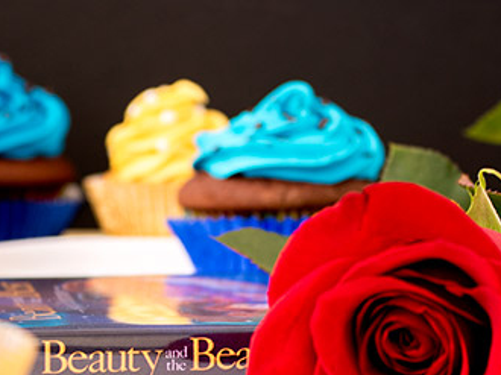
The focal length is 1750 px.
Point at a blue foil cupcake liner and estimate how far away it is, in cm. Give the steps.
Location: (220, 252)
Endpoints: (184, 246), (308, 217)
Span in pixels = √((308 − 184)² + (246 − 217)²) = 127 px
Real span ≈ 4.2 cm
Distance from the camera = focal length × real span ÷ span in pixels = 1750 × 4.2 ÷ 127 = 57.9 cm
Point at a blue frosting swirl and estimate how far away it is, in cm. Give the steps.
Location: (293, 141)
Endpoints: (196, 141), (380, 141)
Span in pixels = 380 − 196 = 184 px
Real span ≈ 6.0 cm
Distance from the camera = focal length × real span ÷ span in pixels = 1750 × 6.0 ÷ 184 = 57.1 cm
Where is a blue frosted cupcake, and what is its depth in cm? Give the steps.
Location: (272, 173)
Endpoints: (181, 240), (354, 117)
Span in pixels = √((354 − 181)² + (240 − 117)²) = 212 px
Real span ≈ 7.0 cm
Distance from the camera = focal length × real span ÷ span in pixels = 1750 × 7.0 ÷ 212 = 57.8 cm
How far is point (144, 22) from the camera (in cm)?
79.2
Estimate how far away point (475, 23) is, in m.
0.787
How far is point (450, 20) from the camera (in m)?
0.787
